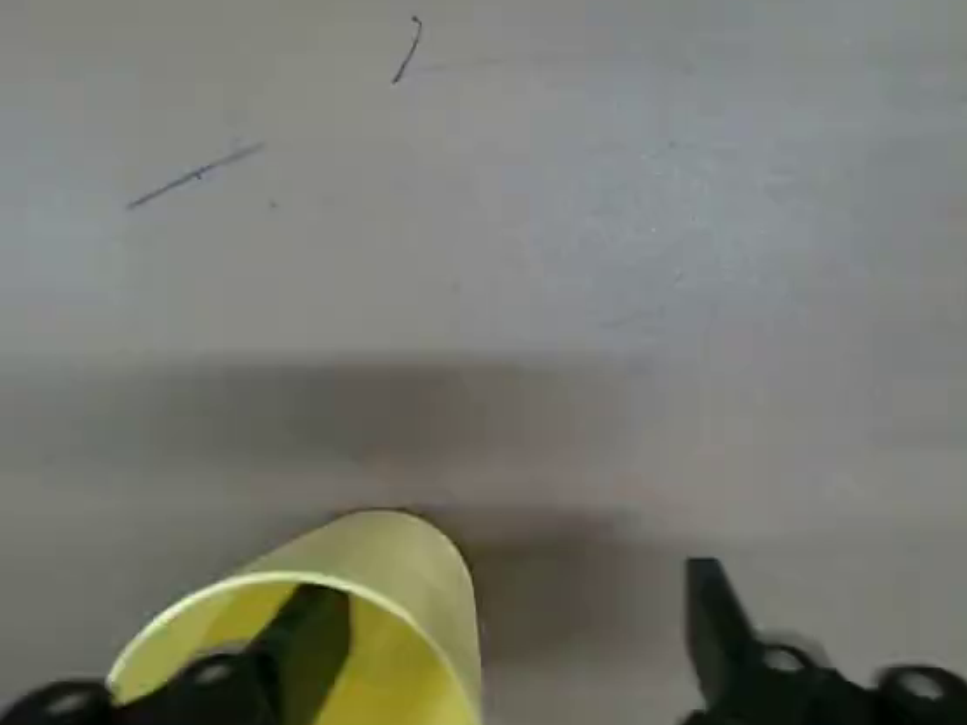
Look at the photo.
(1) Estimate the sideways and vertical offset of the yellow cup from the gripper's line of sight. Answer in inches. Answer in a sentence.
Solution: Depth aside, aligning with the yellow cup needs a move of 1.3 inches to the left and 1.7 inches down.
(2) Is the gripper going to be short of the yellow cup even after moving 2 inches in the direction it points?
Solution: No
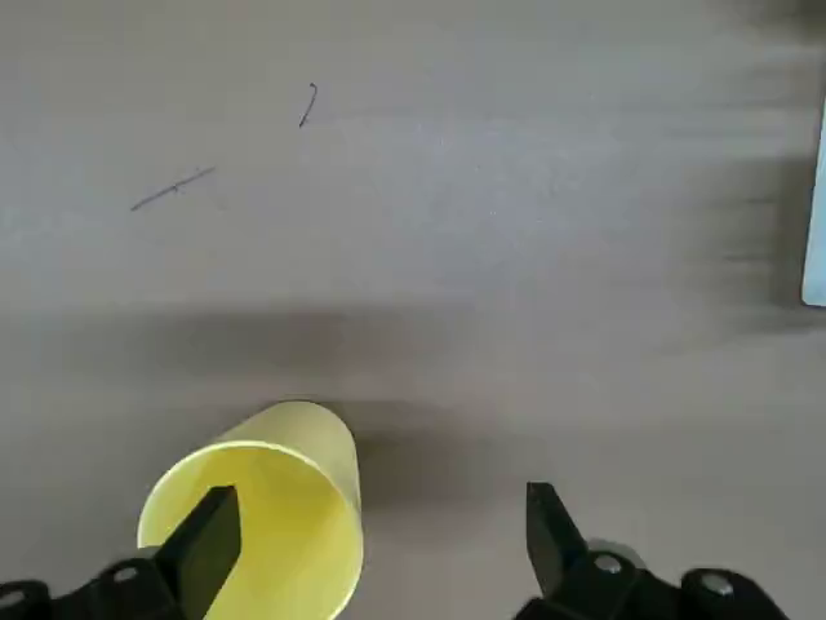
(3) Estimate the sideways and vertical offset of the yellow cup from the gripper's line of sight. Answer in inches. Answer in a sentence.
Solution: Depth aside, aligning with the yellow cup needs a move of 1.6 inches to the left and 2.0 inches down.
(4) Is the gripper going to be short of the yellow cup even after moving 4.5 inches in the direction it points?
Solution: No
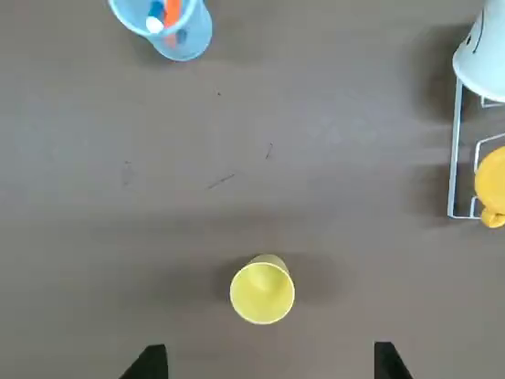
(5) Estimate the sideways and vertical offset of the blue cup @ (x=185, y=40) from the gripper's line of sight. Answer in inches. Answer in a sentence.
Solution: Depth aside, aligning with the blue cup @ (x=185, y=40) needs a move of 4.5 inches to the left and 9.1 inches up.
(6) Is the gripper going to be short of the yellow cup @ (x=262, y=287) even after moving 20 inches in the direction it points?
Solution: No
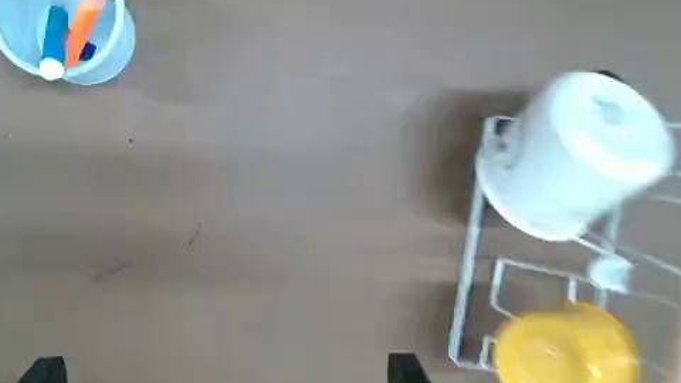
(7) Estimate the sideways and vertical offset of the yellow cup from the gripper's line of sight. Answer in inches. Answer in a sentence.
Solution: Depth aside, aligning with the yellow cup needs a move of 7.9 inches to the right and 3.6 inches down.
(8) Is the gripper going to be short of the yellow cup even after moving 10 inches in the direction it points?
Solution: No
